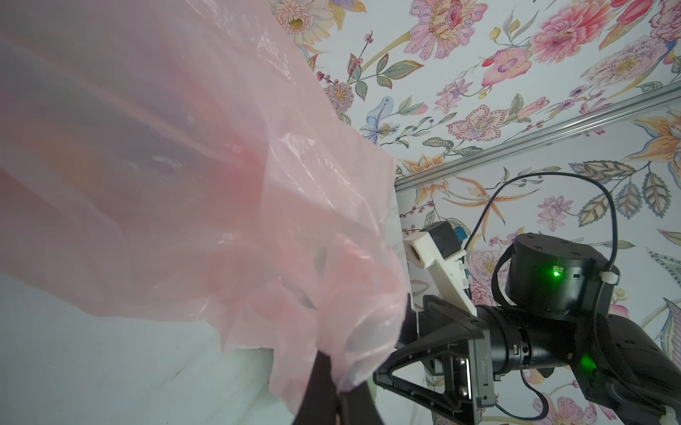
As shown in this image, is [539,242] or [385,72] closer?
[539,242]

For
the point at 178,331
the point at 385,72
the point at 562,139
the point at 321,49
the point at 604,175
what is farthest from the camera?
the point at 562,139

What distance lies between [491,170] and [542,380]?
0.55m

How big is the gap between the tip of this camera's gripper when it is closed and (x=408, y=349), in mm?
131

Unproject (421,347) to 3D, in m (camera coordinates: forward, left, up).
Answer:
(0.192, -0.068, -0.106)

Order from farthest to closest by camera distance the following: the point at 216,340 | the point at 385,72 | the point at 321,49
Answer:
the point at 385,72, the point at 321,49, the point at 216,340

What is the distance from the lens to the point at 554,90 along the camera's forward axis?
59.0cm

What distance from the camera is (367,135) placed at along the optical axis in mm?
711

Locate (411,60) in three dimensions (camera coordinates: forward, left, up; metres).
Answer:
(0.505, -0.159, 0.291)

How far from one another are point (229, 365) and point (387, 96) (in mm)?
582

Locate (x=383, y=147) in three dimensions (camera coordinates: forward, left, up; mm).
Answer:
(768, -148, 179)

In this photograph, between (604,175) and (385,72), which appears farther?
(604,175)

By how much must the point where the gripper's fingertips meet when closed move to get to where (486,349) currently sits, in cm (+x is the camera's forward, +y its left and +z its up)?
(8.9, -11.5, -5.2)

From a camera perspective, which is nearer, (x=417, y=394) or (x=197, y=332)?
(x=417, y=394)

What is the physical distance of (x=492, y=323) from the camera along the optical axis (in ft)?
0.77

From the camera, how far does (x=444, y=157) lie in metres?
0.82

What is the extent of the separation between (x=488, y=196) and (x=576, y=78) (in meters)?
0.34

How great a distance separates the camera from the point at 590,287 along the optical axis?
208 mm

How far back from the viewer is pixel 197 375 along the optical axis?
22.1cm

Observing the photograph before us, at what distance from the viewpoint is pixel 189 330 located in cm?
22.5

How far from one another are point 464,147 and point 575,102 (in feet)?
0.89

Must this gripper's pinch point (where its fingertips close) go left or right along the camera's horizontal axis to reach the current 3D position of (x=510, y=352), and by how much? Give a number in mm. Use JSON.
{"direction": "right", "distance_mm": 162}

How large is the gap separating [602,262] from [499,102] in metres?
0.54

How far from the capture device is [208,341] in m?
0.24

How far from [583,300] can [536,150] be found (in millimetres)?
697

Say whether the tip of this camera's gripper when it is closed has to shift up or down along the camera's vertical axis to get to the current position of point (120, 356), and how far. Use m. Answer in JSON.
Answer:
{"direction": "down", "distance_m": 0.056}

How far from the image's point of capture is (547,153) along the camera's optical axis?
2.348 ft
